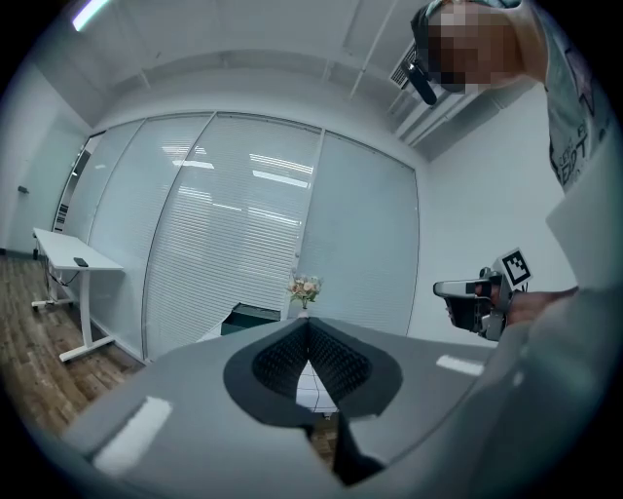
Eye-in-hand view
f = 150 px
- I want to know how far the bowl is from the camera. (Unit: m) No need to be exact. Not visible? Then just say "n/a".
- n/a
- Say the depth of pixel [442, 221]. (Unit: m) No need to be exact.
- 1.2 m.
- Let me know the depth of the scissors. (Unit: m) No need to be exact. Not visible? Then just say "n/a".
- n/a
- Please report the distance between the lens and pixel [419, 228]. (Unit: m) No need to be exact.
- 1.3 m.
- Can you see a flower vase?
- Yes.
